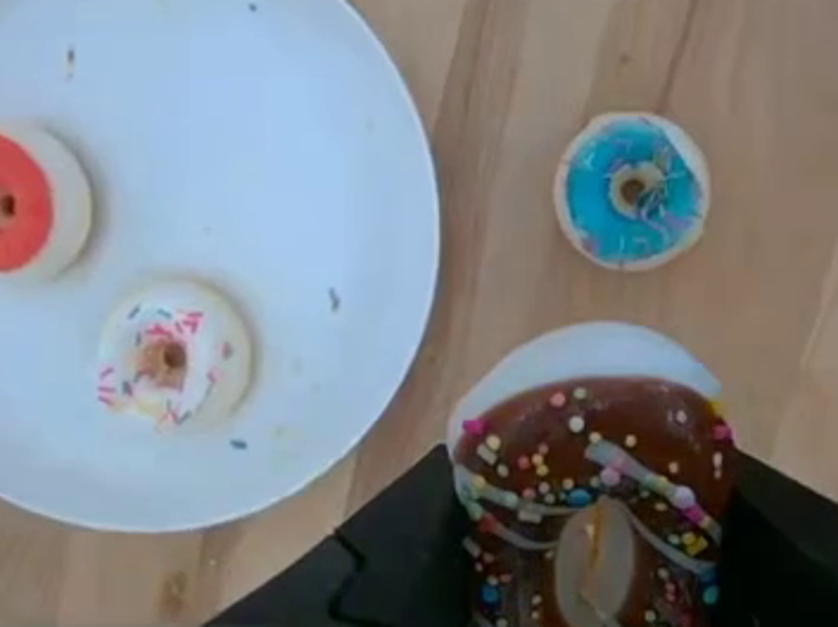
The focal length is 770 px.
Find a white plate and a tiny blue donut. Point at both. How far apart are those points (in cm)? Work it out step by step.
White plate: at (226, 103), depth ≈ 24.7 cm
Tiny blue donut: at (632, 174), depth ≈ 23.9 cm
Gap in the image plane ≈ 13.2 cm
Depth gap = 24.7 - 23.9 = 0.8 cm
Distance = √(gap in the image plane² + depth gap²) = √(13.2² + 0.8²) = 13.2 cm
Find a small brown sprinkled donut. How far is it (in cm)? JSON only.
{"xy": [592, 447], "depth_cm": 8.4}
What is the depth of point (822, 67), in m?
0.248
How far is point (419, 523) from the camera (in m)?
0.078
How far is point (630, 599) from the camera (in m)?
0.089
